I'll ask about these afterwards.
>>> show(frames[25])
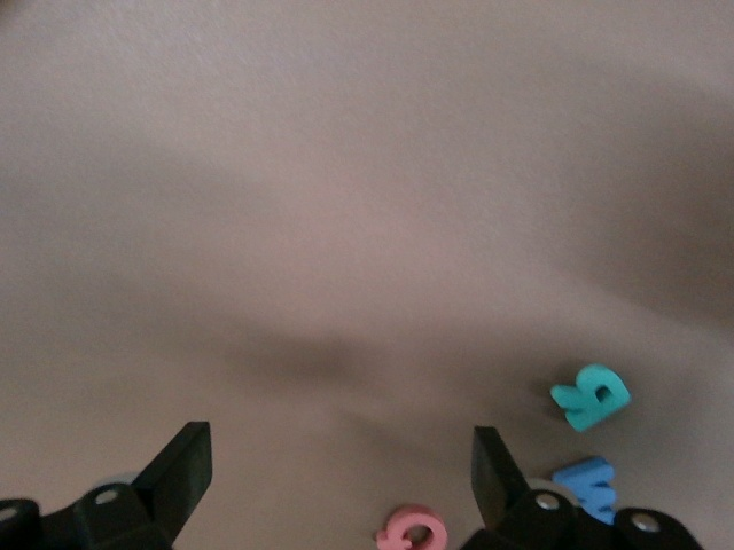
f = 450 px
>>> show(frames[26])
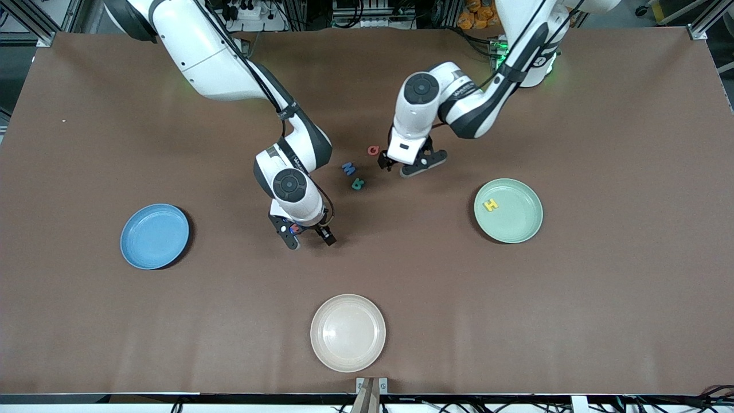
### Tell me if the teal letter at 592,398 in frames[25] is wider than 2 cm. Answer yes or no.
Yes.

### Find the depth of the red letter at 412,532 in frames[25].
25.1 cm.

